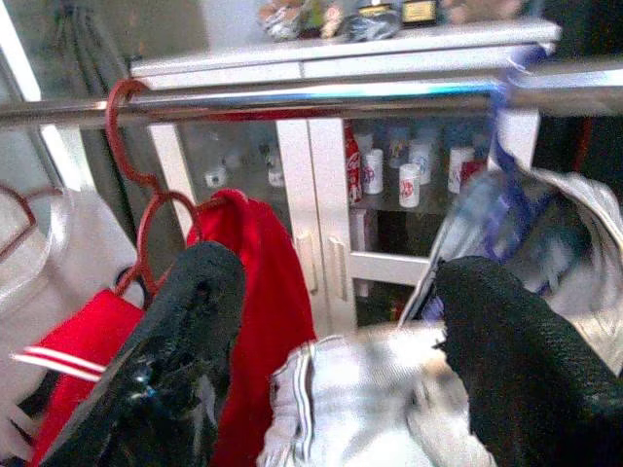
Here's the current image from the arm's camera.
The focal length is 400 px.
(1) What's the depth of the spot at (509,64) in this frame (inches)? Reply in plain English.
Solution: The range from the camera to the spot at (509,64) is 6.9 in.
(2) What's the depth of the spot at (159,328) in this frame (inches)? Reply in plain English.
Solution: The range from the camera to the spot at (159,328) is 2.6 in.
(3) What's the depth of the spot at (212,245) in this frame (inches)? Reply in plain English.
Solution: The range from the camera to the spot at (212,245) is 3.8 in.
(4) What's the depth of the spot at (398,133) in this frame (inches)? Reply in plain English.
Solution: The range from the camera to the spot at (398,133) is 32.1 in.
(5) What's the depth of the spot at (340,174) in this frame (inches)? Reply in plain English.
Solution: The range from the camera to the spot at (340,174) is 30.1 in.
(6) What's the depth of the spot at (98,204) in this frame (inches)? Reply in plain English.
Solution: The range from the camera to the spot at (98,204) is 19.0 in.
